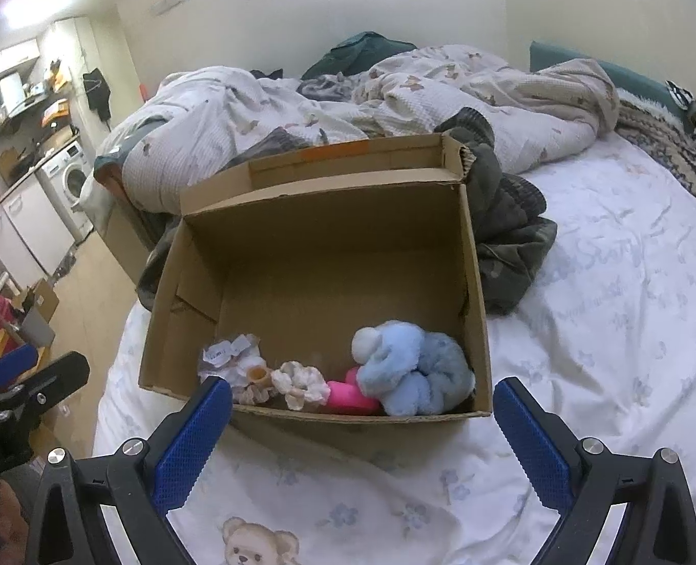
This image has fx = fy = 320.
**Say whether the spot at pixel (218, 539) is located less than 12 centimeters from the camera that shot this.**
No.

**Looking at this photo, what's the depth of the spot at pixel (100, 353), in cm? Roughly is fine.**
About 108 centimeters.

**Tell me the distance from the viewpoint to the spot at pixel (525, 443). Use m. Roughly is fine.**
About 0.07 meters.

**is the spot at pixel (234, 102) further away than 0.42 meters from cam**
Yes.

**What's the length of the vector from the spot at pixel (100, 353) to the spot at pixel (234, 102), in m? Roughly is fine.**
About 1.21 meters.

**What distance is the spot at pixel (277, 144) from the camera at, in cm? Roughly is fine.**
About 47 centimeters.

